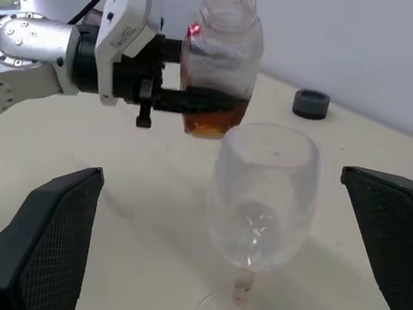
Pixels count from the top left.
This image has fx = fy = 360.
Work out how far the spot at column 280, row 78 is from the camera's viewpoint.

around 0.781 m

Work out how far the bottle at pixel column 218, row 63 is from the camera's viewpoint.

around 0.258 m

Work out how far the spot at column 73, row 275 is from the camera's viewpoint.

around 0.079 m

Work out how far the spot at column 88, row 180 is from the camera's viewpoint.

around 0.091 m

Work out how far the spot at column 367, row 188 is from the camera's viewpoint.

around 0.095 m

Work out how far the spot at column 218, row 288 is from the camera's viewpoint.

around 0.319 m

